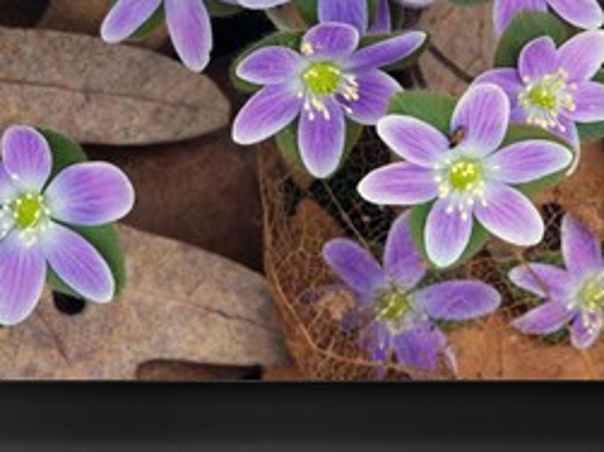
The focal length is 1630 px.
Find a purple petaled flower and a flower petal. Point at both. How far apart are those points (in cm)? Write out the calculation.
Purple petaled flower: pixel (25, 222), depth ≈ 20.9 cm
Flower petal: pixel (15, 280), depth ≈ 21.0 cm
Offset in the image plane ≈ 0.8 cm
Depth offset = 21.0 − 20.9 = 0.1 cm
Distance = √(offset in the image plane² + depth offset²) = √(0.8² + 0.1²) = 0.8 cm
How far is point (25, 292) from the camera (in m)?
0.210
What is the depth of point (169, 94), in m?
0.216
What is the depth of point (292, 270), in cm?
21.6
